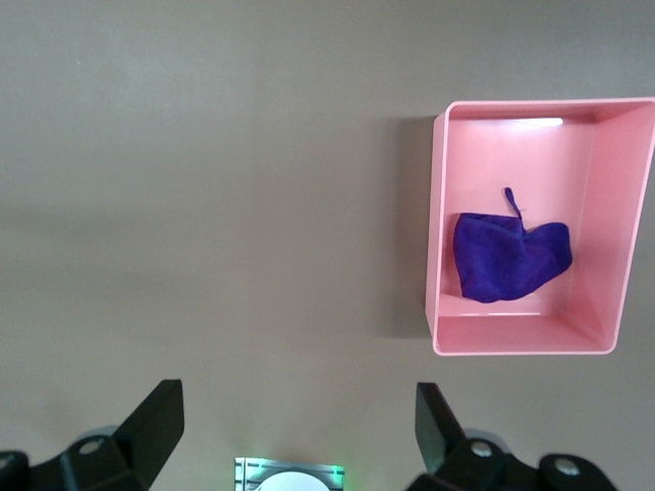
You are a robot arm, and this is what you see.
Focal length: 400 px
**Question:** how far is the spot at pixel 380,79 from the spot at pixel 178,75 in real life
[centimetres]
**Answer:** 27.4 cm

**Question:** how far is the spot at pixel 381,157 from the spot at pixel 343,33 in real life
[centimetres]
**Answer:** 16.9 cm

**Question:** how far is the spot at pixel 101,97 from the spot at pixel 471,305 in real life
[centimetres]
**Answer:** 61.8 cm

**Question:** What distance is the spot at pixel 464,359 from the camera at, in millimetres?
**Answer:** 639 mm

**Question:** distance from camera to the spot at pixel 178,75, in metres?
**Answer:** 0.536 m

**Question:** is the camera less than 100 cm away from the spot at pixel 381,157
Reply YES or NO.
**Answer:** YES

